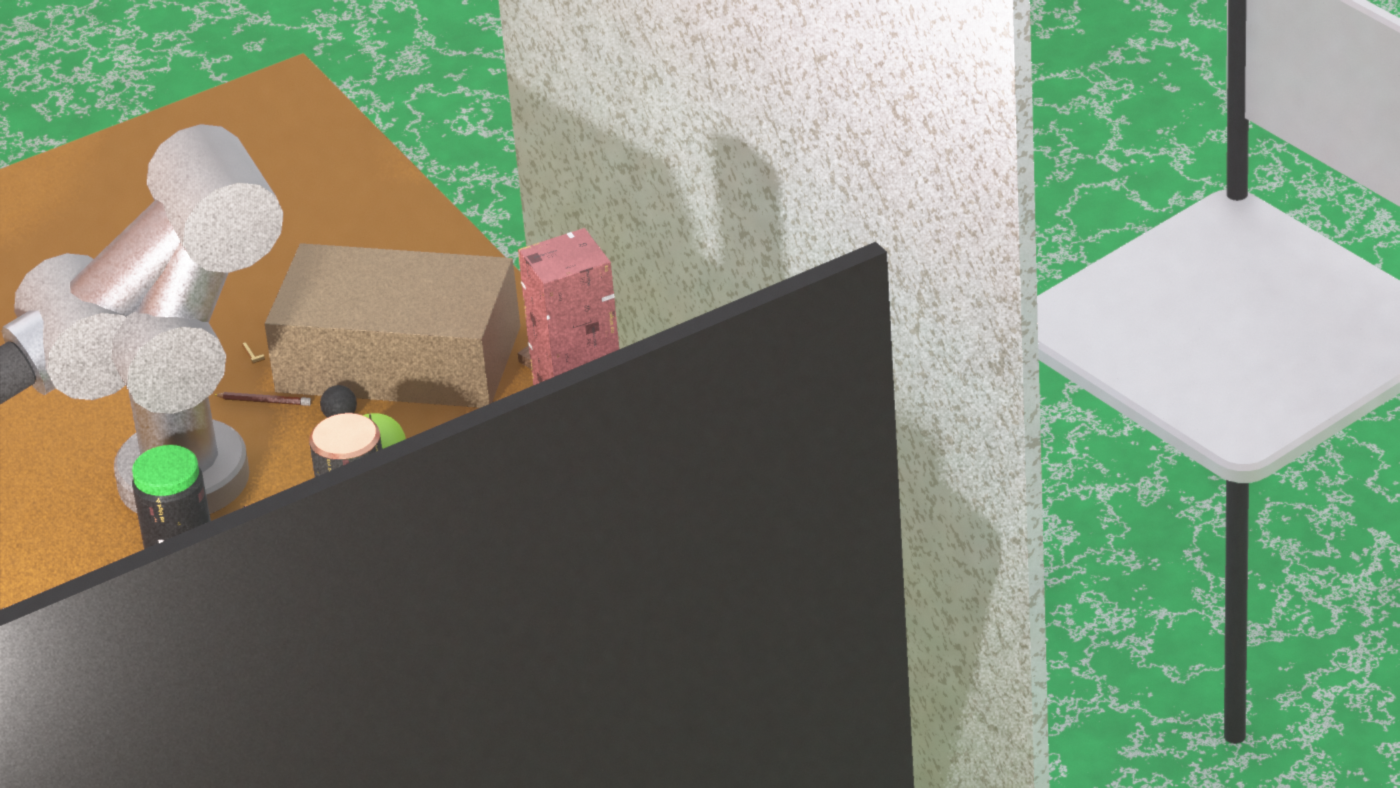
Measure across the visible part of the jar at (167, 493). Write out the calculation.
True size: about 7.1 cm
Endpoints: (135, 500), (204, 487)
Size in pixels = sqrt((204 - 135)^2 + (500 - 487)^2) = 70 px
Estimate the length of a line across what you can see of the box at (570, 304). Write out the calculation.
True size: about 9.6 cm
Endpoints: (525, 310), (614, 300)
Size in pixels = sqrt((614 - 525)^2 + (310 - 300)^2) = 90 px
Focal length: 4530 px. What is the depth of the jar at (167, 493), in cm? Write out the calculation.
Depth = focal length * true size / size in pixels = 4530 * 7.1 / 70 = 459.5 cm
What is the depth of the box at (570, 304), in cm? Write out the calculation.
Depth = focal length * true size / size in pixels = 4530 * 9.6 / 90 = 483.2 cm
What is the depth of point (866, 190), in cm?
486.5
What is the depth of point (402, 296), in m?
4.910
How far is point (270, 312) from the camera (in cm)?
490.4
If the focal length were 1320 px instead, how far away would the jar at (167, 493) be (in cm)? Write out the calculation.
Depth = focal length * true size / size in pixels = 1320 * 7.1 / 70 = 133.9 cm
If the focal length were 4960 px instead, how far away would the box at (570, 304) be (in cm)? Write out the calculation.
Depth = focal length * true size / size in pixels = 4960 * 9.6 / 90 = 529.1 cm
